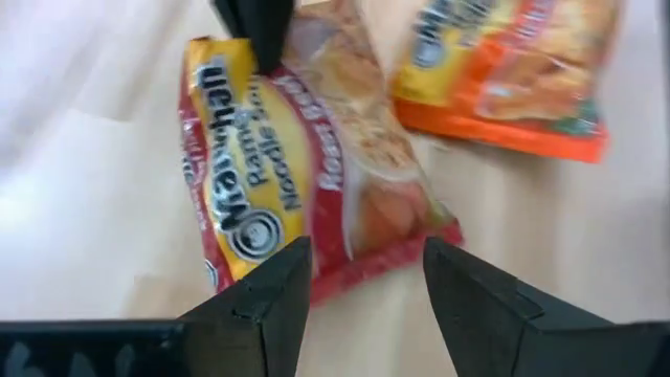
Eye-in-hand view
1. how far away is the point at x=410, y=348 from the camera in this shot
Around 16.4 cm.
2. 9 cm: is the point at x=654, y=84 farther than that from the camera?
Yep.
3. the point at x=321, y=171 vs the point at x=130, y=58, which is further away
The point at x=130, y=58.
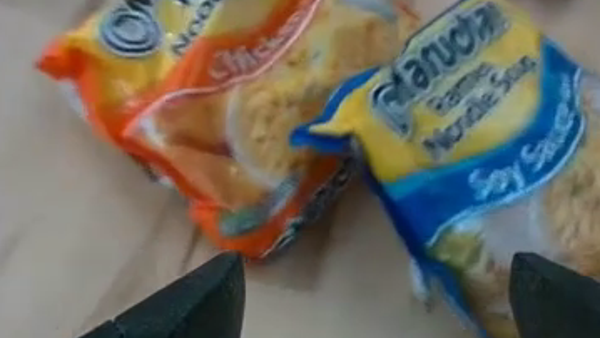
4. how far away is the point at x=249, y=261 from the camera in this shot
Around 18.4 cm.
5. 10 cm: is the point at x=315, y=64 farther than that from the camera?
Yep.
